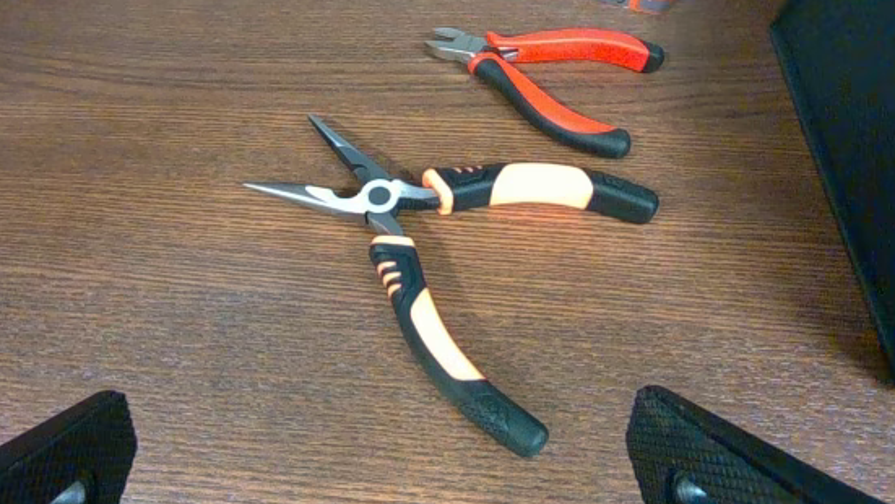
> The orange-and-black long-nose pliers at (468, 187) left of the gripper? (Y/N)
N
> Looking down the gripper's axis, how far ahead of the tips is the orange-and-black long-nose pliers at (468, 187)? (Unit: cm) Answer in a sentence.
In the gripper's forward direction, the gap from the tips to the orange-and-black long-nose pliers at (468, 187) measures 12.5 cm.
